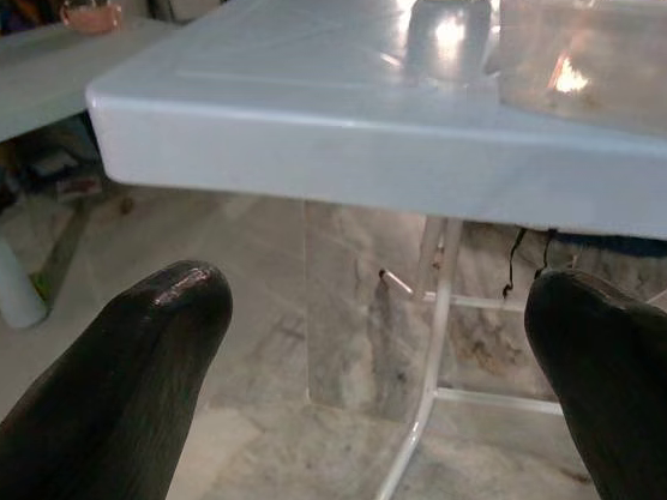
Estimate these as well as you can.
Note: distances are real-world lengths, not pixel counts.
Let me check the distance from point (479, 469) to point (616, 469).
875 mm
How far back from the lens is point (479, 469)?
845 mm
I'd like the distance from the camera to point (464, 426).
902 mm
Please report the distance between the lens and point (402, 164).
200 mm
What depth does the camera see point (349, 276) at?
1207 mm
Length of the straight line joining point (469, 175) and point (349, 276)?
1016 mm
Which of point (469, 175) and point (616, 469) is the camera farther from?
point (469, 175)
Report the depth value at point (269, 486).
832 mm
